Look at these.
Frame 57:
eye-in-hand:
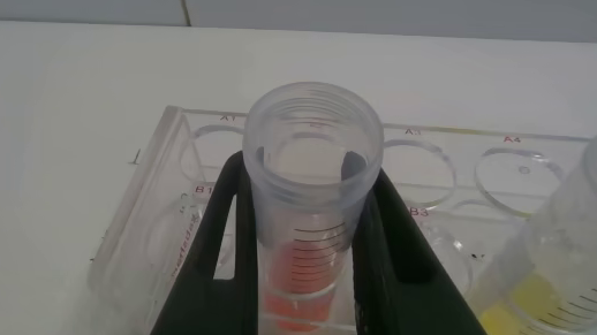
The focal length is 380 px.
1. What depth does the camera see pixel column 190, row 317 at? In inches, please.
Roughly 2.7 inches.
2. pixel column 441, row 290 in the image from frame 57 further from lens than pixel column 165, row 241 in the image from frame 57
No.
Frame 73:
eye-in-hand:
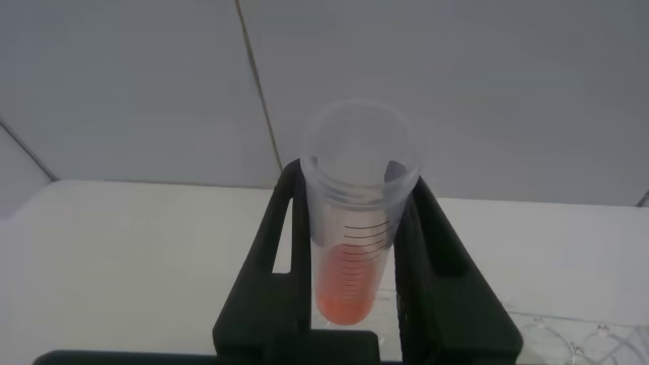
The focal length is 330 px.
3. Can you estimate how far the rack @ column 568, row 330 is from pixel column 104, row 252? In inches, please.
My estimate is 18.9 inches.
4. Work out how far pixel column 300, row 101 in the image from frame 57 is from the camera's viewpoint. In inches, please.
That's 4.6 inches.
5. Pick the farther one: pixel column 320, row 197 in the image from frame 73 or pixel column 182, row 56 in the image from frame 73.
I think pixel column 182, row 56 in the image from frame 73.
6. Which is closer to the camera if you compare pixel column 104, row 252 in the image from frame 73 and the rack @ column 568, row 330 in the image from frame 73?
The rack @ column 568, row 330 in the image from frame 73 sits closer.
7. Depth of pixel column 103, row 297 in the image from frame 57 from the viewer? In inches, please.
About 6.9 inches.
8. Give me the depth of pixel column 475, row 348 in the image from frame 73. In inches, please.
It's 2.5 inches away.
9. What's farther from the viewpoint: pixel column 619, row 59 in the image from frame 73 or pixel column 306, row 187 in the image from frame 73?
That's pixel column 619, row 59 in the image from frame 73.
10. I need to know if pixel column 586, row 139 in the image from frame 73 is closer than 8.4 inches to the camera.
No.
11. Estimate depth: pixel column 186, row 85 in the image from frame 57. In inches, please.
Depth: 10.8 inches.
